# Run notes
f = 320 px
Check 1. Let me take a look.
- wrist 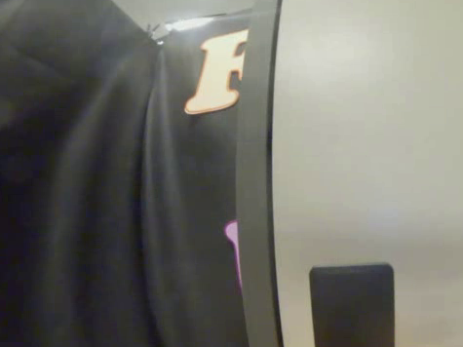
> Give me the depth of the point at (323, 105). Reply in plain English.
From where the picture was taken, the point at (323, 105) is about 142mm away.
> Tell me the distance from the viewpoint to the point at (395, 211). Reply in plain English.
The point at (395, 211) has a depth from the camera of 120mm.
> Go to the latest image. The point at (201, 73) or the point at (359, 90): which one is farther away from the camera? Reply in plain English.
Between the point at (201, 73) and the point at (359, 90), the one lying at greater depth is the point at (201, 73).
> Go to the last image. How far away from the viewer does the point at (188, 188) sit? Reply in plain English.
The camera sees the point at (188, 188) at a depth of 762mm.
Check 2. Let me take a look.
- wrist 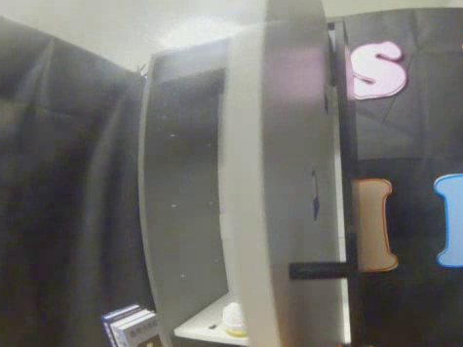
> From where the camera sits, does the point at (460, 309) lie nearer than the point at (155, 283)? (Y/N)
N
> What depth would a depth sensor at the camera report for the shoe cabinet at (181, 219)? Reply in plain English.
In camera coordinates, the shoe cabinet at (181, 219) has a depth of 667mm.
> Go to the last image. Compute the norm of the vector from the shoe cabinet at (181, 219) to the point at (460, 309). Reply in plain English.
A string stretched from the shoe cabinet at (181, 219) to the point at (460, 309) would measure 821mm.
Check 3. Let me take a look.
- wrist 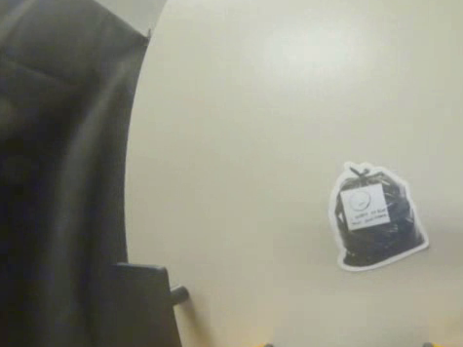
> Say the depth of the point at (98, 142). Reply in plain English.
Along the camera's viewing axis, the point at (98, 142) is 755mm out.
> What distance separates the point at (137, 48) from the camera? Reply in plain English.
The camera is separated from the point at (137, 48) by 848mm.
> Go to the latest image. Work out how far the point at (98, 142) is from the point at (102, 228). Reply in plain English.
The straight-line distance between the point at (98, 142) and the point at (102, 228) is 233mm.
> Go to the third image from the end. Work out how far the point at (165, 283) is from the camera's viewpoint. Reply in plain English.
Looking through the camera, the point at (165, 283) is about 748mm away.
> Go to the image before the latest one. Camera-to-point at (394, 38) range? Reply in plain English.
The range from the camera to the point at (394, 38) is 794mm.
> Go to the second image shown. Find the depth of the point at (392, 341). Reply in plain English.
The point at (392, 341) appears at a camera distance of 783mm.
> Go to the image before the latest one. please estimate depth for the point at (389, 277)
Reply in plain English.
The camera depth at the point at (389, 277) is 796mm.
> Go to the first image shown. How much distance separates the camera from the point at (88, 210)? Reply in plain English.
The camera is separated from the point at (88, 210) by 729mm.
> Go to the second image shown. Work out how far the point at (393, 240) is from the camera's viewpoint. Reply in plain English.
In camera coordinates, the point at (393, 240) has a depth of 792mm.
